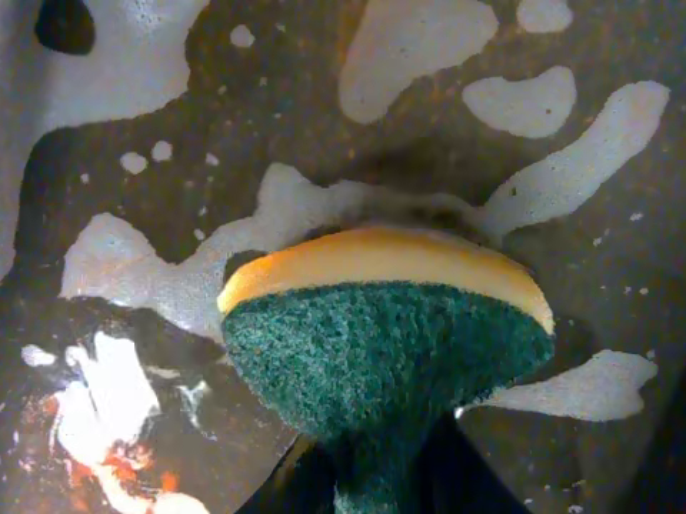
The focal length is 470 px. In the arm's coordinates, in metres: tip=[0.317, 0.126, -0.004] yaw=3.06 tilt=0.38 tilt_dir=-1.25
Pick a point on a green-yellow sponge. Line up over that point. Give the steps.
Green-yellow sponge: at (386, 336)
Where the gripper would land: (383, 421)
Offset right in the picture ~ 0.003 m
Offset up in the picture ~ 0.023 m
Picture right, in the arm's axes = (cos(yaw), sin(yaw)) = (cos(3.06), sin(3.06)) = (-0.997, 0.082)
Picture up, in the arm's axes = (-sin(yaw), cos(yaw)) = (-0.082, -0.997)
Move = offset right * picture right + offset up * picture up = 0.003 * (-0.997, 0.082) + 0.023 * (-0.082, -0.997) = (-0.005, -0.023) m
Target = tip + move = (0.317, 0.126) + (-0.005, -0.023) = (0.312, 0.103) m
Distance to move = sqrt((-0.005)**2 + (-0.023)**2) = 0.024 m
Lined up to begin with (within 0.02 m)? 0.024 >= 0.02, so no
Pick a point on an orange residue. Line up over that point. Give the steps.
Orange residue: at (113, 461)
Where the gripper would land: (383, 421)
Offset right in the picture ~ -0.064 m
Offset up in the picture ~ -0.016 m
Picture right, in the arm's axes = (cos(yaw), sin(yaw)) = (cos(3.06), sin(3.06)) = (-0.997, 0.082)
Picture up, in the arm's axes = (-sin(yaw), cos(yaw)) = (-0.082, -0.997)
Move = offset right * picture right + offset up * picture up = -0.064 * (-0.997, 0.082) + (-0.016) * (-0.082, -0.997) = (0.065, 0.011) m
Target = tip + move = (0.317, 0.126) + (0.065, 0.011) = (0.382, 0.137) m
Distance to move = sqrt(0.065**2 + 0.011**2) = 0.066 m
Lined up to begin with (within 0.02 m)? 0.066 >= 0.02, so no
